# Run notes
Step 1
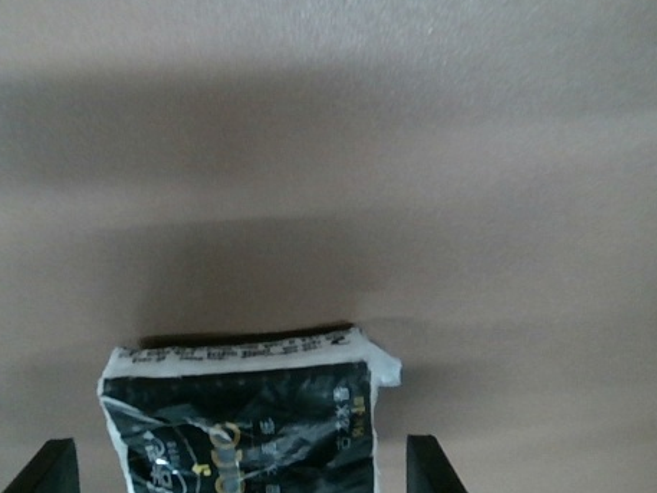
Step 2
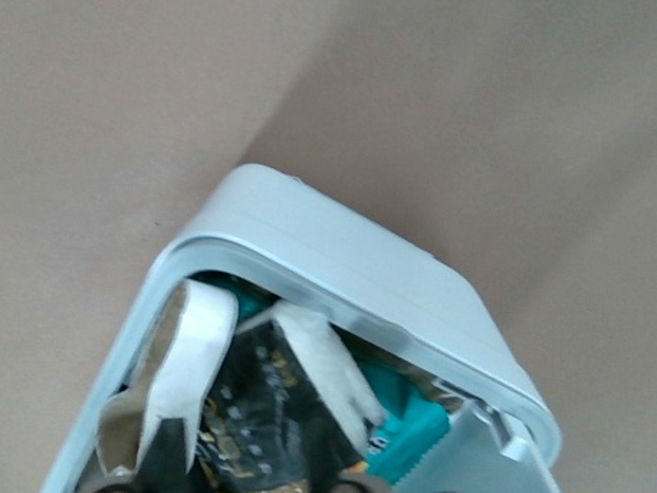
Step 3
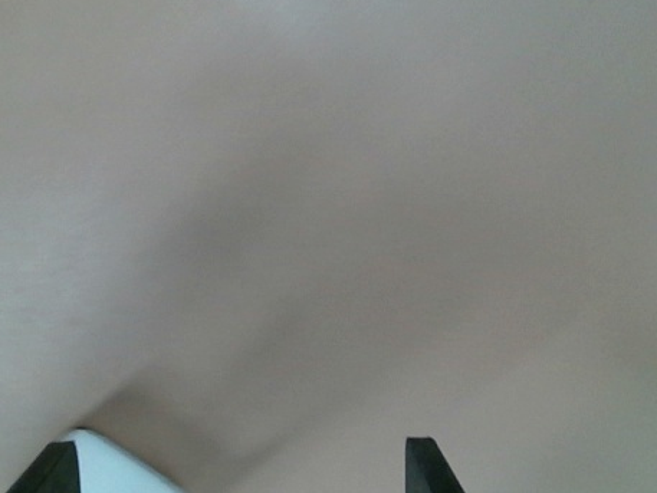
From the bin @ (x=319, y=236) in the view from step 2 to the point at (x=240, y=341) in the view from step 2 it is 6cm.
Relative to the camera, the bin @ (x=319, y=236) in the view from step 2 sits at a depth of 22cm.
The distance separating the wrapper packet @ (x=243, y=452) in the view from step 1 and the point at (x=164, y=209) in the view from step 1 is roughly 7cm.
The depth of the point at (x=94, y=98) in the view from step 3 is 41cm.
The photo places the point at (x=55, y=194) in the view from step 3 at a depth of 44cm.
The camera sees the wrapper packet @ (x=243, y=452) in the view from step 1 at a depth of 15cm.
